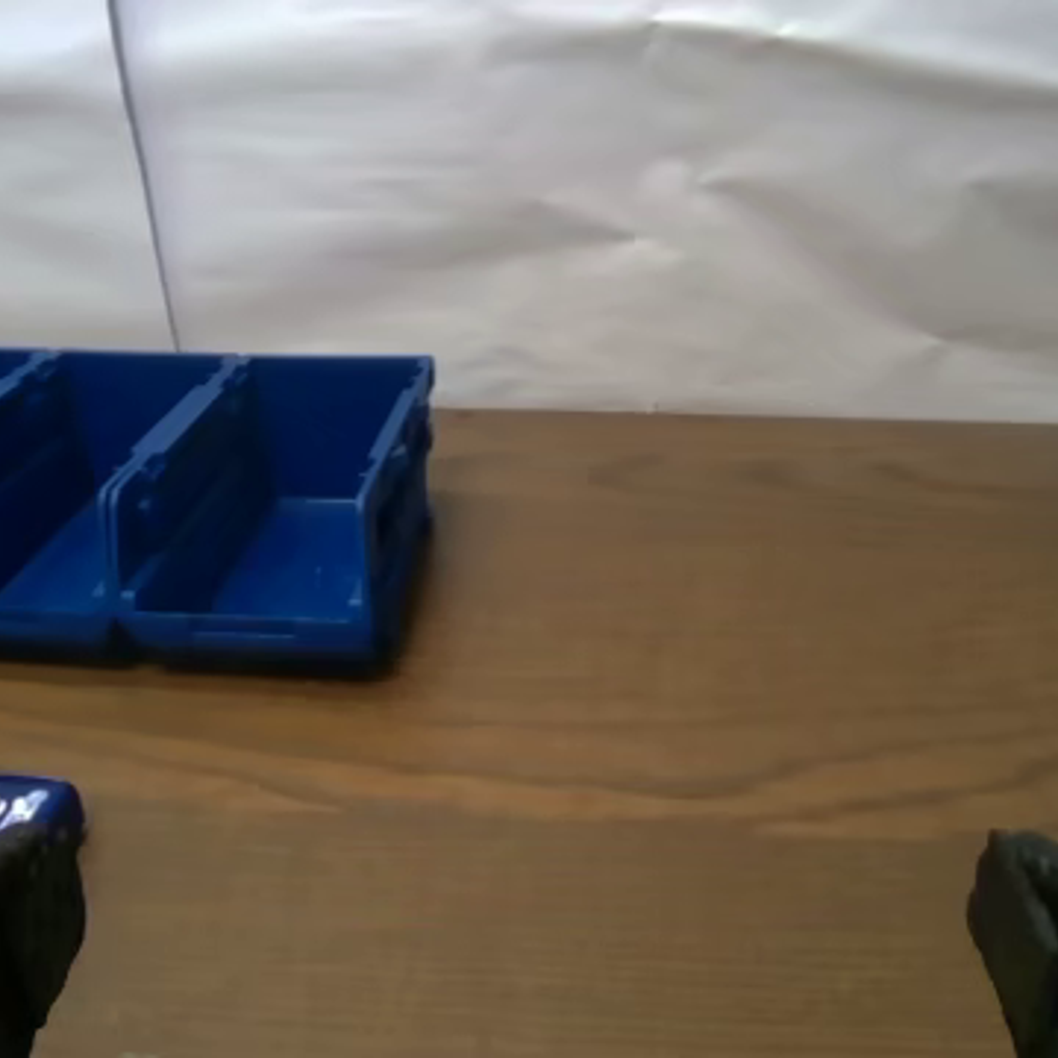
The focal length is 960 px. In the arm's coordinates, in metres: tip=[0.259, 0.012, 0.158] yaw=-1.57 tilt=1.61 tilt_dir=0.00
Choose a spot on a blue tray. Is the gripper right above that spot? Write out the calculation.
Blue tray: pixel (166, 501)
Going straight down, the gripper lands: below the picture
Error right in the picture ≈ -0.163 m
Error up in the picture ≈ 0.242 m
Picture right, in the arm's axes = (cos(yaw), sin(yaw)) = (cos(-1.57), sin(-1.57)) = (0.001, -1.000)
Picture up, in the arm's axes = (-sin(yaw), cos(yaw)) = (1.000, 0.001)
Move = error right × picture right + error up × picture up = -0.163 × (0.001, -1.000) + 0.242 × (1.000, 0.001) = (0.242, 0.163) m
Target = tip + move = (0.259, 0.012) + (0.242, 0.163) = (0.501, 0.175) m
Distance to move = √(0.242² + 0.163²) = 0.292 m
Lined up (within 0.02 m)? 0.292 ≥ 0.02, so no
